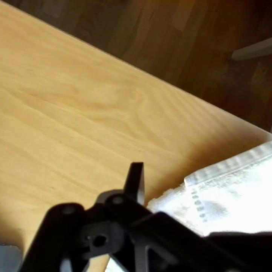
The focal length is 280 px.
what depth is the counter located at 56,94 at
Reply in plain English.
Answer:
I'd say 0.243 meters.
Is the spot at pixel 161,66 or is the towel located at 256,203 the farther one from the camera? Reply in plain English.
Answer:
The spot at pixel 161,66 is further.
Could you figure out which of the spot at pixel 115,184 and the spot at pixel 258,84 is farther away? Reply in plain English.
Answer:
That would be the spot at pixel 258,84.
